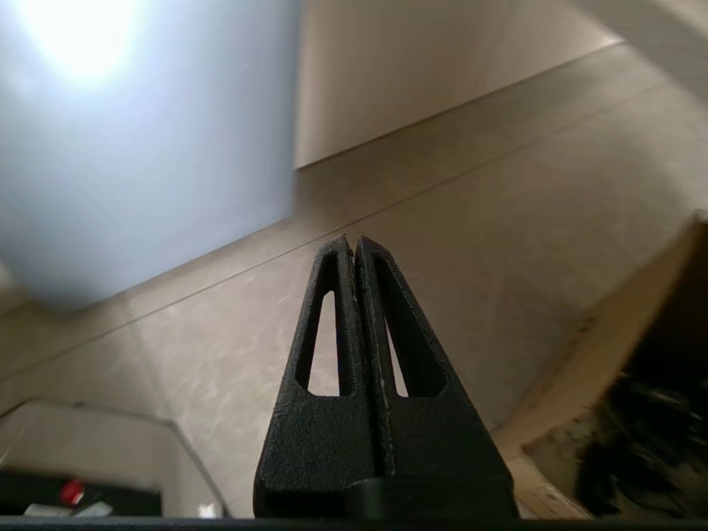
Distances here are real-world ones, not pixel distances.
Compute the norm of the vector from pixel 56,472 to pixel 692,484. 123 cm
Say which is more distant from the camera: pixel 692,484 or pixel 75,478. pixel 692,484
I need the actual distance from pixel 75,478 to pixel 2,473, not the on-screen one. 11 cm
Pixel 611,501 or pixel 56,472: which one is farther away from the camera? pixel 611,501
If I'm looking through this camera, how far away is pixel 2,473? 66 cm
What's the as-the-crow-flies distance from pixel 611,501 to pixel 366,228? 81 cm
For this image, determine the depth of pixel 366,228. 125 cm
